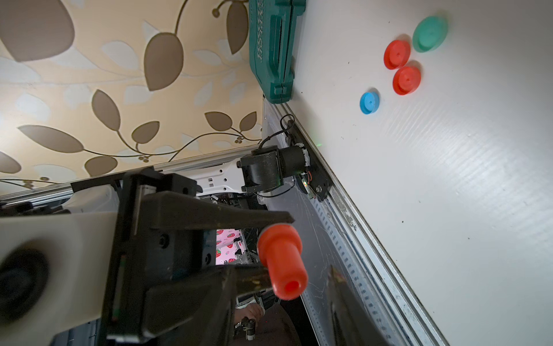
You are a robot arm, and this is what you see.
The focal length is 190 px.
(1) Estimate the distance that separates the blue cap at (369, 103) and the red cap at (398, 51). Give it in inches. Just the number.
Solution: 2.3
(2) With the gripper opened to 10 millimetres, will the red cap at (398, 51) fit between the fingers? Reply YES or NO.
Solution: NO.
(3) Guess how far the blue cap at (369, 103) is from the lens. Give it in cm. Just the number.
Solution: 24.2
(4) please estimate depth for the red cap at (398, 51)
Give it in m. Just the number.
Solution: 0.197
